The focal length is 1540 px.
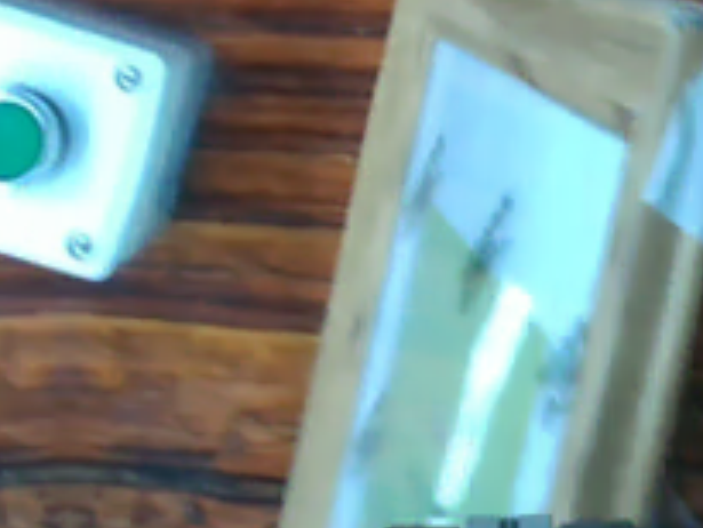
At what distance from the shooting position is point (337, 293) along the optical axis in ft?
1.743

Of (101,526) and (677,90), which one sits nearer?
(677,90)

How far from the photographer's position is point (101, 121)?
0.456 meters

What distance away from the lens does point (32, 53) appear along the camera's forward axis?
0.454 metres

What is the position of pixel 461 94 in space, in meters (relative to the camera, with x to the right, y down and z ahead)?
(0.030, -0.047, 0.428)

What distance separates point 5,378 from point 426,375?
0.588ft

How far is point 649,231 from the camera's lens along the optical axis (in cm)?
26.9

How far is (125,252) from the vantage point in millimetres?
475

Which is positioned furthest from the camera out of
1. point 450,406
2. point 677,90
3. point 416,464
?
point 416,464

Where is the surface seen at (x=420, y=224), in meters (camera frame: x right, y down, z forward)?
(0.020, -0.012, 0.466)

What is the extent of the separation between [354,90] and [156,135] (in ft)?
0.284

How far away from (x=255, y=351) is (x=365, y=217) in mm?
64

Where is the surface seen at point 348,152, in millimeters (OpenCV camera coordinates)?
(-1, -38, 526)

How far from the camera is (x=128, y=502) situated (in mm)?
559

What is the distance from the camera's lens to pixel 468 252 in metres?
0.411

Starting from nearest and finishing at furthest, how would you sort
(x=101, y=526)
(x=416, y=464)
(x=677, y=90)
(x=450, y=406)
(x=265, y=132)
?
(x=677, y=90), (x=450, y=406), (x=416, y=464), (x=265, y=132), (x=101, y=526)

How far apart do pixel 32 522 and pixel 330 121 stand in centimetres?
17.4

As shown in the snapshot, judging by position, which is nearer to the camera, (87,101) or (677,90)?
(677,90)

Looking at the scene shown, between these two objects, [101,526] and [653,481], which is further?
[101,526]

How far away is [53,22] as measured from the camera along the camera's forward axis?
453 millimetres

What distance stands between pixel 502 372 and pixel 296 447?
0.192 m

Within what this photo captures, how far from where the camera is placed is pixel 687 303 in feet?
0.895

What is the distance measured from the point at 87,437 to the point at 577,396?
0.298 metres
